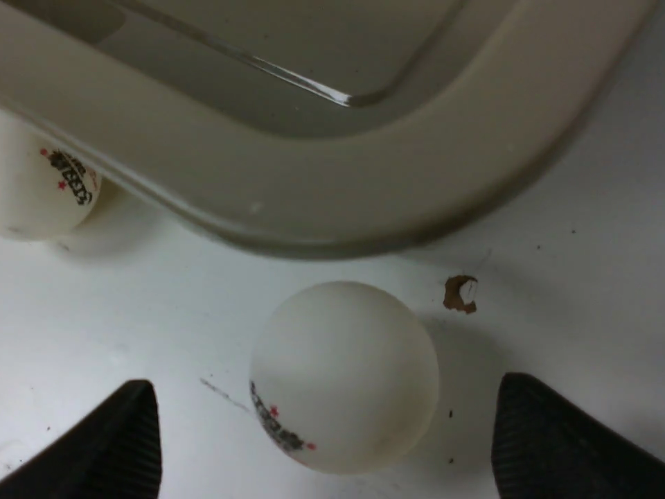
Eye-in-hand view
What is the distance between the camera and the point at (228, 98)? Reply in plain English.
=> Somewhere near 19.3 cm.
For my depth test, please say which of the point at (348, 421) and the point at (62, 161) is the farther object. Reply in plain English.
=> My answer is the point at (62, 161).
is the point at (76, 172) nearer to camera compared to the point at (23, 91)
(yes/no)
=> No.
Please compute the straight-line distance between the point at (348, 421) and the point at (574, 100). Reply in plain English.
=> Around 7.1 cm, point to point.
which is nearer, the point at (257, 98) or the point at (574, 100)
Reply in plain English.
=> The point at (574, 100) is closer to the camera.
